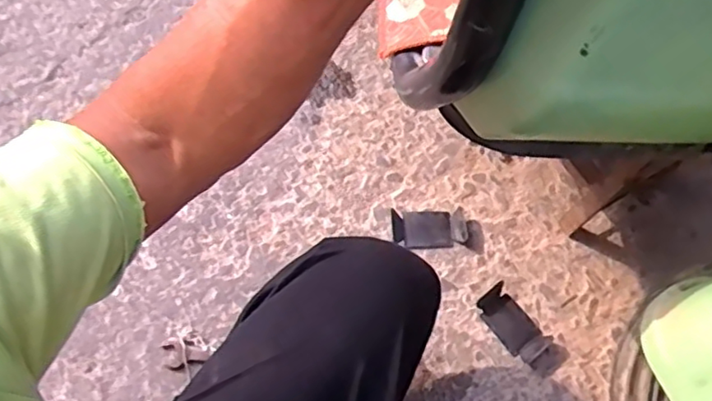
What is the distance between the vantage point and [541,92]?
41.2 centimetres

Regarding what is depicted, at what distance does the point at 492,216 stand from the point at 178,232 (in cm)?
49.1

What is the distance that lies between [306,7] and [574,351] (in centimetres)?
73.5

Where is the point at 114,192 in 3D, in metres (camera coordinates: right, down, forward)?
(-0.127, -0.004, 0.323)

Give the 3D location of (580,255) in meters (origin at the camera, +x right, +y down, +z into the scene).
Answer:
(0.350, 0.085, 0.956)

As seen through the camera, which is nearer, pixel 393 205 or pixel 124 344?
pixel 124 344

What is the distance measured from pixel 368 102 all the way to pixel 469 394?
49.9cm

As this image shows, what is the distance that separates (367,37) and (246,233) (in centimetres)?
42.7

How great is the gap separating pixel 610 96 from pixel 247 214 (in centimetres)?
65.8

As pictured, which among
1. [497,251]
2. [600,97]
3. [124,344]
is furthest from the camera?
[497,251]

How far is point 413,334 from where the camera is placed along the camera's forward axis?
625 millimetres

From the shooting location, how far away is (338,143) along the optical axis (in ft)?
3.32

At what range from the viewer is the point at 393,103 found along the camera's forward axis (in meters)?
1.05

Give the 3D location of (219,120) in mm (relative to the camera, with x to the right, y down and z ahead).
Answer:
(-80, -47, 362)

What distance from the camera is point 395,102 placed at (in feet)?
3.45

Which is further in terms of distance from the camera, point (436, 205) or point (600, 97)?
point (436, 205)

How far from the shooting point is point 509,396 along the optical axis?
0.87m

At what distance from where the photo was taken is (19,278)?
28.6 centimetres

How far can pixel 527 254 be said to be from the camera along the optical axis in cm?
95.5

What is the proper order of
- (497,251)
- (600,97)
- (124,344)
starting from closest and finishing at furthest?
(600,97), (124,344), (497,251)

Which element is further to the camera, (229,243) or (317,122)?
(317,122)

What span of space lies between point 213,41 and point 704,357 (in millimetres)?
401

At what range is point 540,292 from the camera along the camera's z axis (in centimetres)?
93.0
